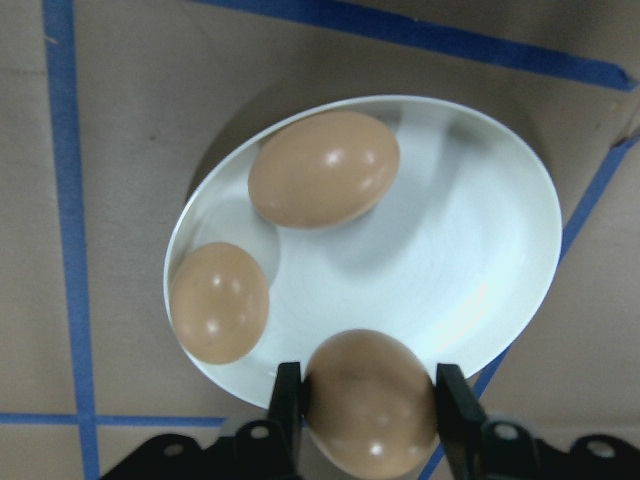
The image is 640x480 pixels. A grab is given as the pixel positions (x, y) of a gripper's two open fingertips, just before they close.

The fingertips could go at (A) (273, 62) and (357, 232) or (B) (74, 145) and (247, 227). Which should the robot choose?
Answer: A

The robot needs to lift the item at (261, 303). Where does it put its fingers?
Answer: [[335, 46], [343, 241]]

